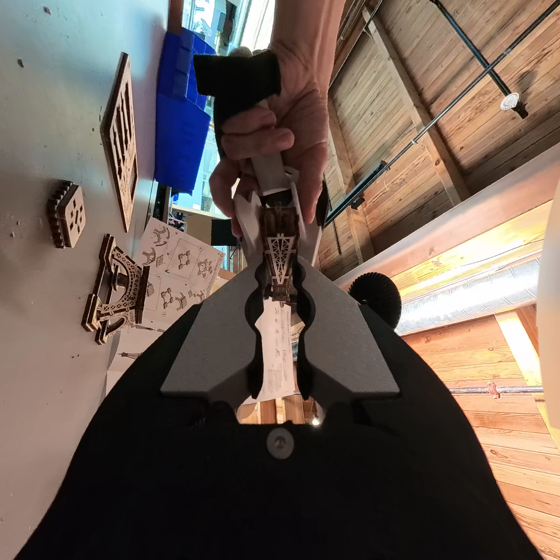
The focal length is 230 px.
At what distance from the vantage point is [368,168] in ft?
12.436

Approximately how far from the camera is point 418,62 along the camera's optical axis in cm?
318.3

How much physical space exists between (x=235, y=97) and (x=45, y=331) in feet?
0.669

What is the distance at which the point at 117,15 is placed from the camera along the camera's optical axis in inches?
6.57

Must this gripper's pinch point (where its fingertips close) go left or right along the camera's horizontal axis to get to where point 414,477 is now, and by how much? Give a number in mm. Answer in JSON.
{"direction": "right", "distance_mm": 26}

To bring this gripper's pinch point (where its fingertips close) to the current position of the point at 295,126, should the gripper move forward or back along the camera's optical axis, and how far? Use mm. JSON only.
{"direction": "forward", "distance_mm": 56}

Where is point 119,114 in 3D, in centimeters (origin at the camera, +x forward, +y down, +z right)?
(19.5, -13.8, -13.3)

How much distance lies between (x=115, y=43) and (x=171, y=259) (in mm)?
310

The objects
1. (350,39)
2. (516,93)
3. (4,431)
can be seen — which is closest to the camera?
(4,431)

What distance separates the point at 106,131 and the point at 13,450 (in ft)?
0.646

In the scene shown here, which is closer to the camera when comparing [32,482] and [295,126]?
[32,482]

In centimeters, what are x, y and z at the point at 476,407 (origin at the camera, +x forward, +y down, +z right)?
(216.7, 117.7, 181.2)

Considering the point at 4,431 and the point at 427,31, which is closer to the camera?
the point at 4,431

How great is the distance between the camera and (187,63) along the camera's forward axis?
480mm

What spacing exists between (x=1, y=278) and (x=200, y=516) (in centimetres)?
10.5

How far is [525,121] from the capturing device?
210.8 cm

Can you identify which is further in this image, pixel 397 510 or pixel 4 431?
pixel 4 431

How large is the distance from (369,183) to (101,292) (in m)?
3.437

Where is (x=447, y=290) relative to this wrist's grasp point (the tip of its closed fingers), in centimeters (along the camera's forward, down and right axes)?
(160.3, 9.2, 125.5)

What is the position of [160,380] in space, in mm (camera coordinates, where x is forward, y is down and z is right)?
(66, 28, -33)

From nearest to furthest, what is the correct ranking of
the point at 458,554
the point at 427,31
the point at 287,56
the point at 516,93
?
the point at 458,554
the point at 287,56
the point at 516,93
the point at 427,31

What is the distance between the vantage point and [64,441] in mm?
176

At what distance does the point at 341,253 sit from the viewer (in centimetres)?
408.7

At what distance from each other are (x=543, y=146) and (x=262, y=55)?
9.959 ft

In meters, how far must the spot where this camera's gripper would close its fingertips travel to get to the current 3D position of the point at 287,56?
0.154

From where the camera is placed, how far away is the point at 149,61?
0.329 meters

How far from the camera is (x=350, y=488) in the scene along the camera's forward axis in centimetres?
4.4
